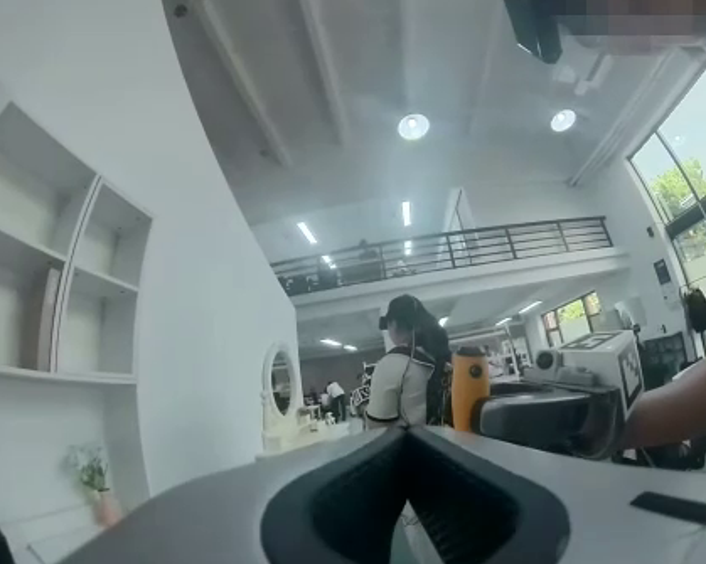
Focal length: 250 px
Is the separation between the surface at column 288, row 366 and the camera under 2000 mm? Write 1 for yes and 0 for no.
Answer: 0
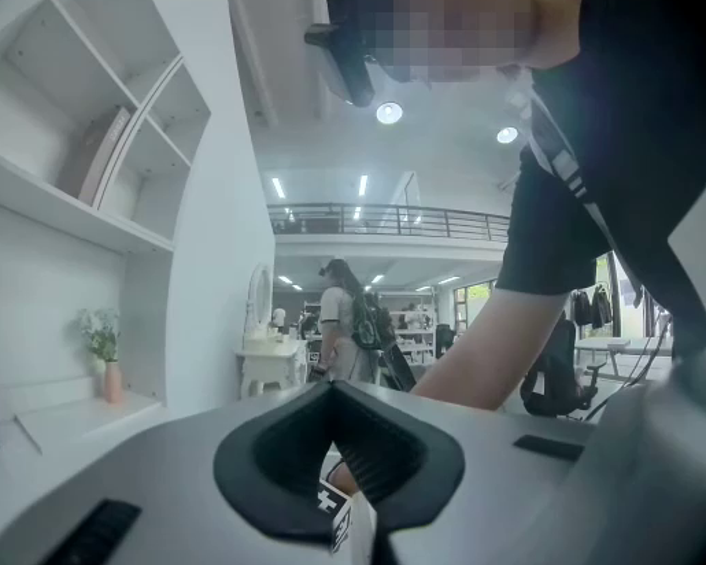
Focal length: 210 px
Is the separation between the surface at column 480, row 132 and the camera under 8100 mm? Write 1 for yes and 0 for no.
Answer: 1
